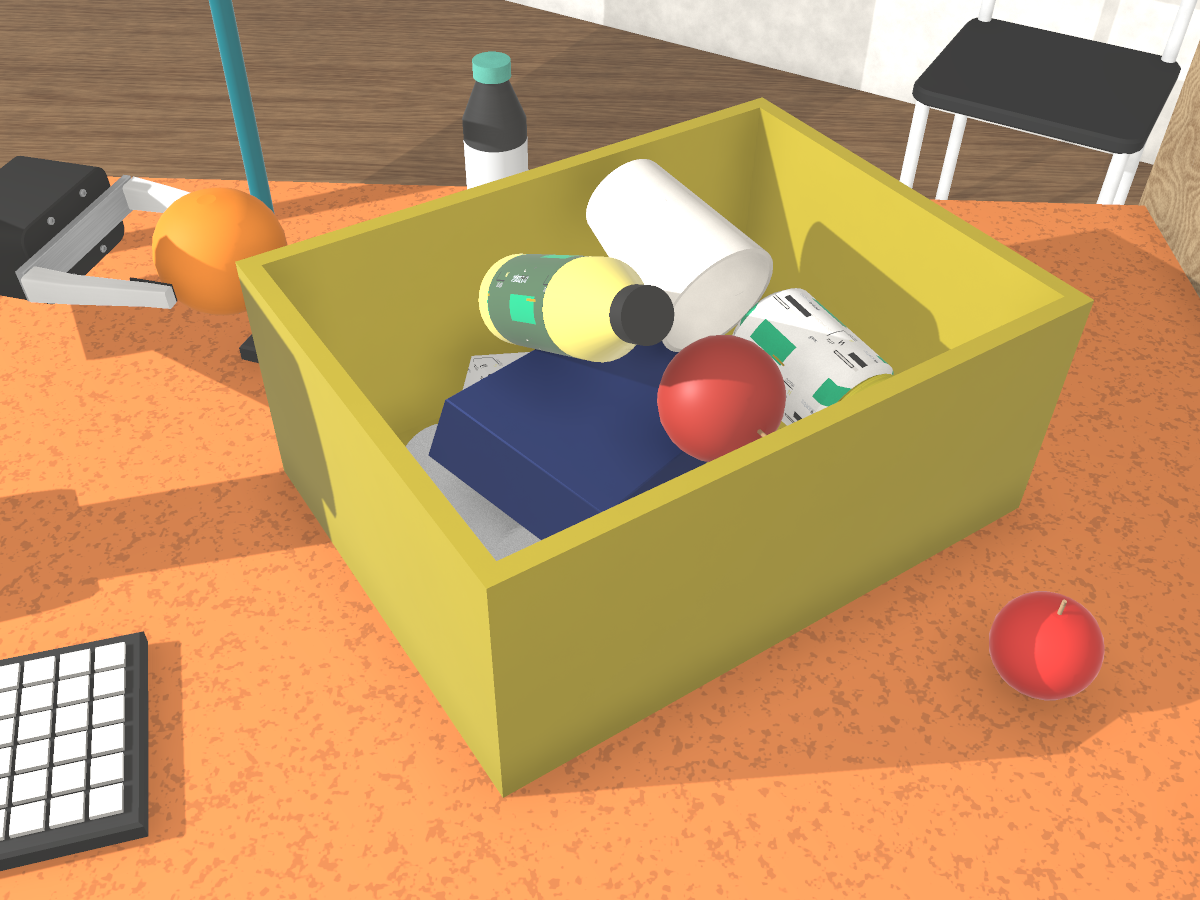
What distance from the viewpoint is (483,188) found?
29.82 inches

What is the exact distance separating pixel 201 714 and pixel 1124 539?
0.59 m

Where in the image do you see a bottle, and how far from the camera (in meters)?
(573, 305), 0.605 meters

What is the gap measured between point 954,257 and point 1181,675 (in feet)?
0.93

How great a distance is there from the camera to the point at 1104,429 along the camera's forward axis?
2.790 feet

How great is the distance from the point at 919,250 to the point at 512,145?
1.147ft

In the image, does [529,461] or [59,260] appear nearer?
[529,461]

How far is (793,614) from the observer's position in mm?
693

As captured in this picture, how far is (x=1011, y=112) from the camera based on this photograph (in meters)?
2.21

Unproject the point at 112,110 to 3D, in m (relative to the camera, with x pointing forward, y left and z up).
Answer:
(3.138, 1.302, 0.907)

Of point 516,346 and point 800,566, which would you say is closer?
point 800,566

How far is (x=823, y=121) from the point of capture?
3.15 m

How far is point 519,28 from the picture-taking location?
3.56m

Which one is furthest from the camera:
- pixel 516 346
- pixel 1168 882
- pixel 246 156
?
pixel 516 346

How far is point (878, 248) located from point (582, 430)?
269 mm

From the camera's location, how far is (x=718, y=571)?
0.61m

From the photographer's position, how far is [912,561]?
74.5 centimetres

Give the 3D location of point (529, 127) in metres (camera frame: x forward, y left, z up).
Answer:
(3.100, 0.186, 0.851)
